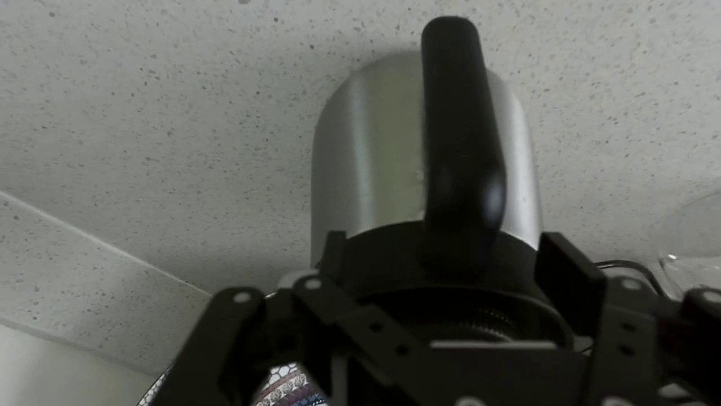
**Between the kettle at (388, 163) and pixel (174, 246), which is nearer the lens?**
Pixel (174, 246) and the kettle at (388, 163) differ in depth, and the closer of them is the kettle at (388, 163).

**Give the depth of pixel (692, 91) relative to the camera. Measure in cm.**
From the look of it, pixel (692, 91) is 28.2 centimeters from the camera.

**how far away is pixel (174, 246) from pixel (187, 332)
Measure in cm.**
A string stretched from pixel (187, 332) to pixel (174, 246) would measure 11.0 centimeters.

**Say the depth of pixel (539, 153). Measure in cm.**
Along the camera's viewing axis, pixel (539, 153) is 33.0 centimeters out.

